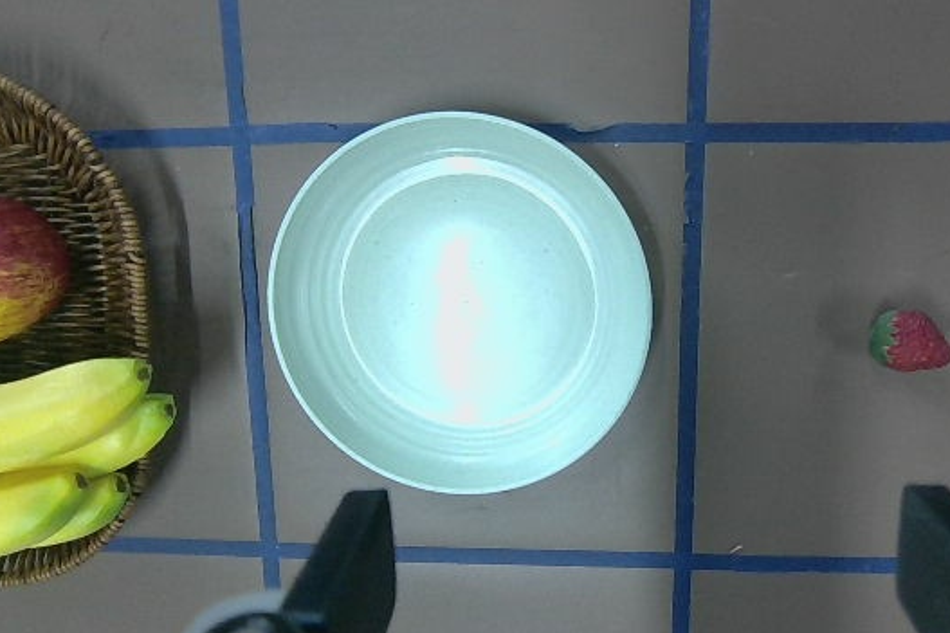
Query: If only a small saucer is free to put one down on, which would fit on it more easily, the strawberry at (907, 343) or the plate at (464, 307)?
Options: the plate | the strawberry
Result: the strawberry
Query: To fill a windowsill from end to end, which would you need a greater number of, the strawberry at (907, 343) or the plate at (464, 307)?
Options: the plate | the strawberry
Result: the strawberry
